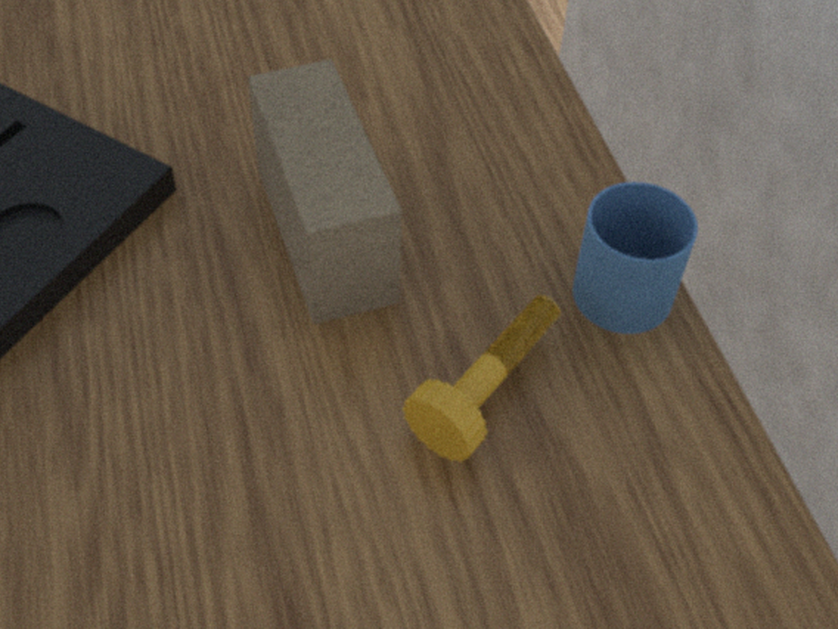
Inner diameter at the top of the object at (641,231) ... 5 centimeters
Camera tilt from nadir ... 38 deg
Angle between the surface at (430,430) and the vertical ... 0 deg
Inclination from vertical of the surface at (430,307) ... 90 deg
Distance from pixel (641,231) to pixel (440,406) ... 16 centimeters
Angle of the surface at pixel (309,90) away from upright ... 90 deg
